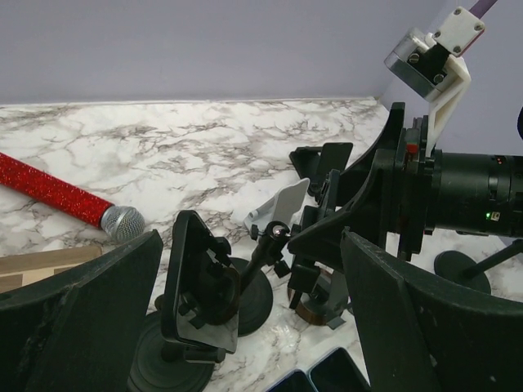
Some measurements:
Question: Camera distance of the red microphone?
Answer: 16.5 inches.

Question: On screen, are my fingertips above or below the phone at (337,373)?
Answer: Above.

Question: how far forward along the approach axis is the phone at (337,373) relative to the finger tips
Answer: 0.5 inches.

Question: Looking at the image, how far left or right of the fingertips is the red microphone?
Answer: 7.0 inches left.

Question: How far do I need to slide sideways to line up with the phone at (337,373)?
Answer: 4.1 inches right.

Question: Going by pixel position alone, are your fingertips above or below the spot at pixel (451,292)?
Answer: Above.

